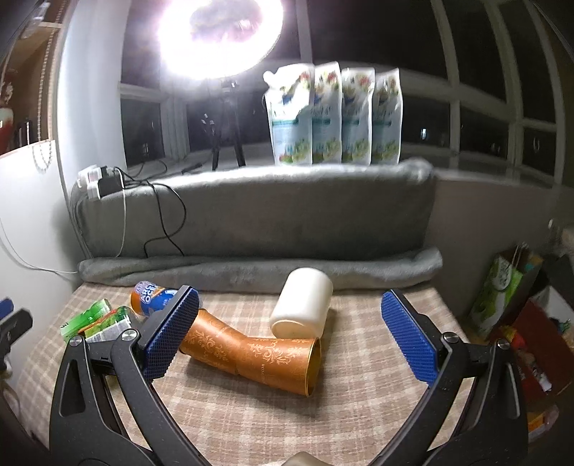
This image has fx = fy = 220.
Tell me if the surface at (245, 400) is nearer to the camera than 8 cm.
no
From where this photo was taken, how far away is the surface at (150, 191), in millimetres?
357 mm
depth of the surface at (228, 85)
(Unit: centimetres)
38.2 cm
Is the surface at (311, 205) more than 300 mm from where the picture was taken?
yes
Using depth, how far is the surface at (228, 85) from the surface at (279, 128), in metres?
0.146 m
